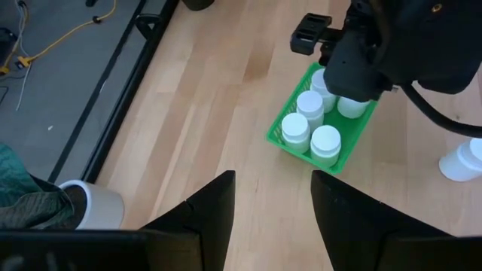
grip width for the bottle at column 295, row 127: 38 mm
depth at the white plant pot: 387 mm
camera-to-green basket distance: 384 mm
object length the bottle at column 295, row 127: 54 mm
the bottle at column 295, row 127 depth value: 334 mm
